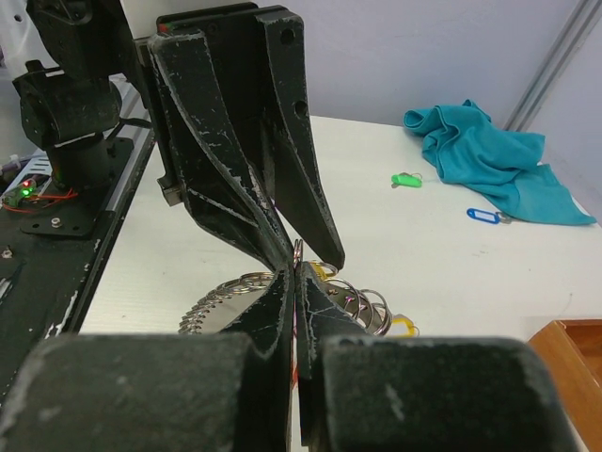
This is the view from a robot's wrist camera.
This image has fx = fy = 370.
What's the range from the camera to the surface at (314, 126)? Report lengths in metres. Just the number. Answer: 0.654
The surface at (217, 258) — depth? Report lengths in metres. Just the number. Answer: 0.408
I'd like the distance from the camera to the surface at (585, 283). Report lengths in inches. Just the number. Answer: 18.6
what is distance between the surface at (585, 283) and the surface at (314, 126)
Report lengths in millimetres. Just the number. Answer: 465
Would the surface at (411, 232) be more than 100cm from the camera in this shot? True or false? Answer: false
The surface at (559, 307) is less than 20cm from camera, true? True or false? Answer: false
